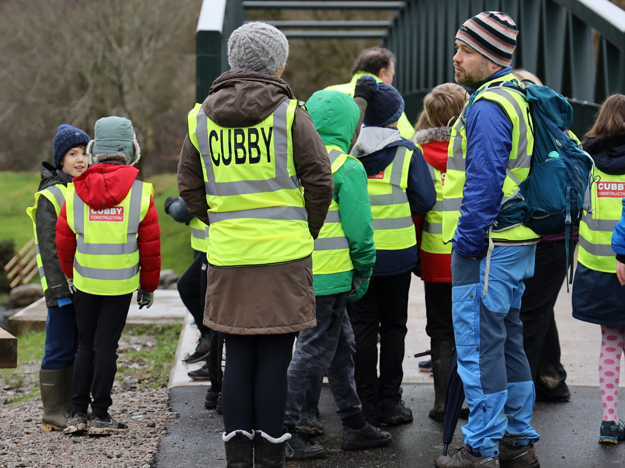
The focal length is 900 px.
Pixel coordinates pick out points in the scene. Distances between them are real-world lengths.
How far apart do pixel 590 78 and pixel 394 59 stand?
372cm

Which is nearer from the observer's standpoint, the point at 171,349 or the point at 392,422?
the point at 392,422

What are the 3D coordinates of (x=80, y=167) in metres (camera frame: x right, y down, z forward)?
(-1.36, -0.39, 5.22)

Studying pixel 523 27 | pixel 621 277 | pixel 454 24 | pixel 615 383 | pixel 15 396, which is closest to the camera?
pixel 621 277

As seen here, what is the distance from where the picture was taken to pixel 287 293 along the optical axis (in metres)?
3.80

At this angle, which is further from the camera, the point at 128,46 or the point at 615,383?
the point at 128,46

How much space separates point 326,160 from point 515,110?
2.83 ft

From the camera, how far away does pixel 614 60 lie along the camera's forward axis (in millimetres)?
8133

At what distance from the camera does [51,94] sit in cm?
3599

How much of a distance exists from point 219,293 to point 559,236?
6.80 ft

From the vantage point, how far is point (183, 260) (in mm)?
22641

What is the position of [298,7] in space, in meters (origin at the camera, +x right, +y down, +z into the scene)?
(-0.27, -4.38, 17.34)

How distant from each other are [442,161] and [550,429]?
5.35 feet

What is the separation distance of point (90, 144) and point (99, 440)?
165 centimetres

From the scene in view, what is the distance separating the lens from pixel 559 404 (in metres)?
5.45

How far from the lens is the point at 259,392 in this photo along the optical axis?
3.92 metres

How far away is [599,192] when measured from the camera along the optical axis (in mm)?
4943

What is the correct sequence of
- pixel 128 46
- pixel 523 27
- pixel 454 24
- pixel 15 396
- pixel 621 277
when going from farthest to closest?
pixel 128 46, pixel 454 24, pixel 523 27, pixel 15 396, pixel 621 277

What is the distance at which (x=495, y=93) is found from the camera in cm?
397

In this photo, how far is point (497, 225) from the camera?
4059 millimetres

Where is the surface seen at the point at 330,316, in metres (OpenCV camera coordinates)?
(0.09, 0.40, 4.37)

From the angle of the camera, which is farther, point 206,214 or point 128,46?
point 128,46

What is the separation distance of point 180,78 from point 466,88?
33.0 metres
